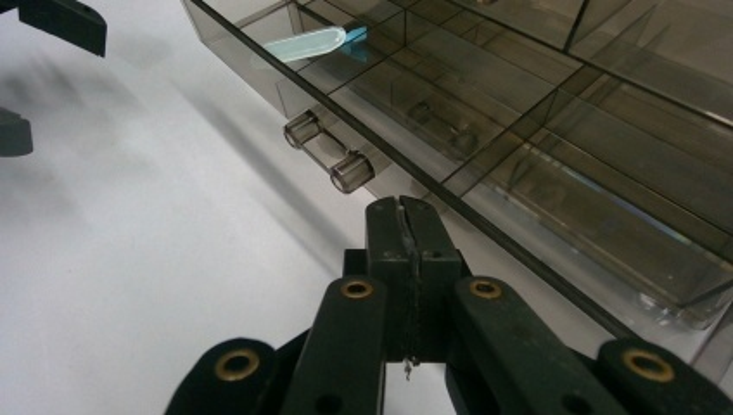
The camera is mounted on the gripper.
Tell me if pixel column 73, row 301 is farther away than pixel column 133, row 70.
No
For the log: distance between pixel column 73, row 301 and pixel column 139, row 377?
Roughly 50mm.
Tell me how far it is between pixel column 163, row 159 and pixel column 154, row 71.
Looks like 80mm.
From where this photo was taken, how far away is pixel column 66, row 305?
That's 158mm.
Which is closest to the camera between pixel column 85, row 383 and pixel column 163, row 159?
Pixel column 85, row 383 sits closer.
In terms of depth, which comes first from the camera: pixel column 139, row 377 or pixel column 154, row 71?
Pixel column 139, row 377 is in front.
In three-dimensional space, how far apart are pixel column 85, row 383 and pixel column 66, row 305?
I get 37mm.
